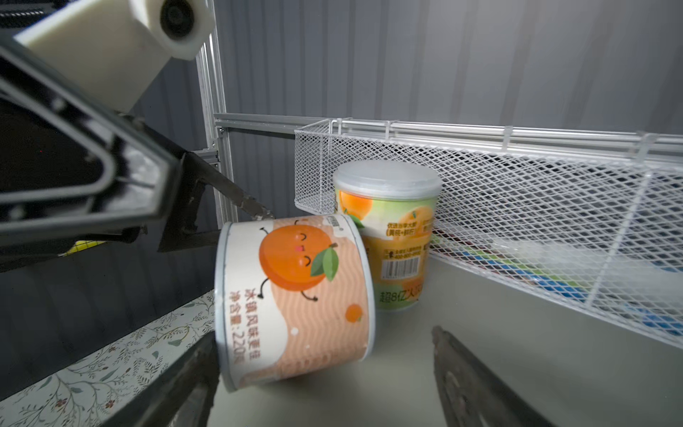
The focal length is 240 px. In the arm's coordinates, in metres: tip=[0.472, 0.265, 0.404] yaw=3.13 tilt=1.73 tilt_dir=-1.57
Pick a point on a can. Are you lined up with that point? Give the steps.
Can: at (295, 295)
Spot straight below the gripper: (326, 344)
Gap right in the picture ≈ -0.013 m
Gap up in the picture ≈ 0.006 m
Picture right, in the arm's axes = (cos(yaw), sin(yaw)) = (cos(3.13), sin(3.13)) = (-1.000, 0.012)
Picture up, in the arm's axes = (-sin(yaw), cos(yaw)) = (-0.012, -1.000)
Move = gap right × picture right + gap up × picture up = -0.013 × (-1.000, 0.012) + 0.006 × (-0.012, -1.000) = (0.013, -0.006) m
Target = tip + move = (0.472, 0.265) + (0.013, -0.006) = (0.485, 0.259) m
Distance to move = √(0.013² + (-0.006)²) = 0.014 m
Lined up (within 0.02 m)? 0.014 < 0.02, so yes
